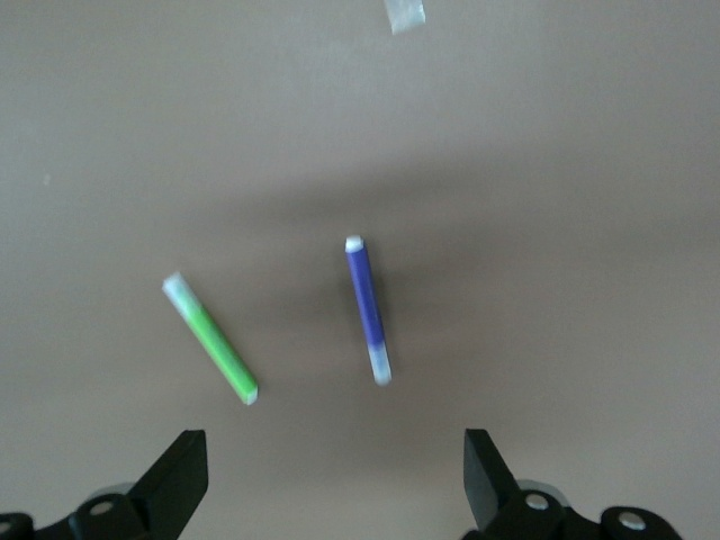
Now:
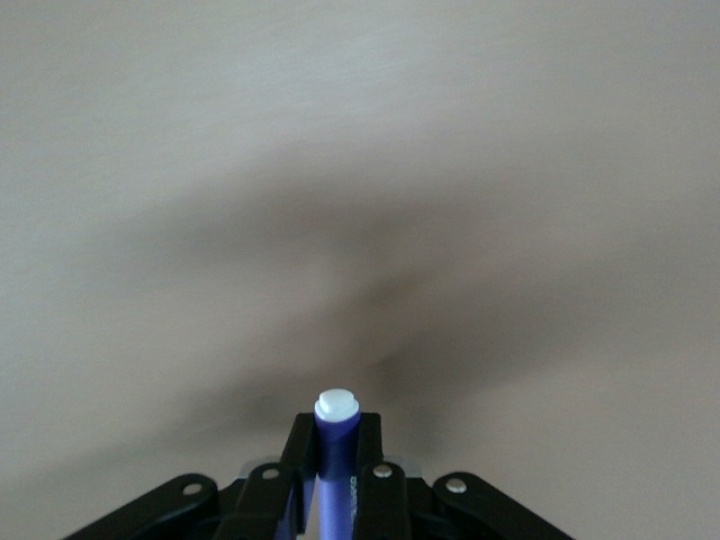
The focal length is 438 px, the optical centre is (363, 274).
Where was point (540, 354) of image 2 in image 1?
[514, 249]
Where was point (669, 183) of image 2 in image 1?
[592, 175]
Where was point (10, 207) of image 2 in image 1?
[287, 132]
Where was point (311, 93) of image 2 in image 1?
[433, 104]
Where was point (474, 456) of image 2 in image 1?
[471, 296]
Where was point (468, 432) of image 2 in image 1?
[471, 283]
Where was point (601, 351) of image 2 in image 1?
[545, 254]
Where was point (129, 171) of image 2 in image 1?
[344, 125]
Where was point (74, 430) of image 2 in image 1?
[284, 244]
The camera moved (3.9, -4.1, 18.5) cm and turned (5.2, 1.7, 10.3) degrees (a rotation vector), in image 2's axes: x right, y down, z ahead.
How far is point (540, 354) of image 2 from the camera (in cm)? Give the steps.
Match in image 1: (514, 249)
Lens distortion: small
With the camera's turn undone = (514, 249) rotated by (-5.2, -1.7, -10.3) degrees = (496, 264)
Disparity in y = 264 - 354 = -90 px
Pixels from centre = 264 - 274 = -10 px
Depth = (focal length · move down - pixels from centre · move ahead) / disparity = (438 · (-4.1) - (-10) · 18.5) / (-90) = (-1795.8 - (-185)) / (-90) = -1610.8 / (-90) = 17.9 cm
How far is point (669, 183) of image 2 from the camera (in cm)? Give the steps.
Match in image 1: (592, 175)
Lens distortion: small
With the camera's turn undone = (592, 175) rotated by (-5.2, -1.7, -10.3) degrees = (554, 180)
Disparity in x = 554 - 669 = -115 px
Pixels from centre = 554 - 363 = 191 px
Depth = (focal length · move right - pixels from centre · move ahead) / disparity = (438 · 3.9 - 191 · 18.5) / (-115) = (1708.2 - 3533.5) / (-115) = -1825.3 / (-115) = 15.9 cm
